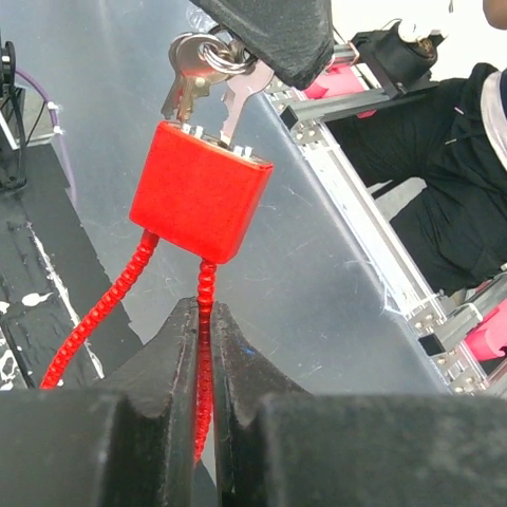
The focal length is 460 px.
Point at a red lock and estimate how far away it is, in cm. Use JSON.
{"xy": [204, 182], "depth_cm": 12.2}
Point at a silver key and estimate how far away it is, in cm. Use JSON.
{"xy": [201, 76], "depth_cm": 12.1}
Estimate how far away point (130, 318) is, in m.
0.508
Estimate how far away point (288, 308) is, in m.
0.602
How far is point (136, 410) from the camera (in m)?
0.040
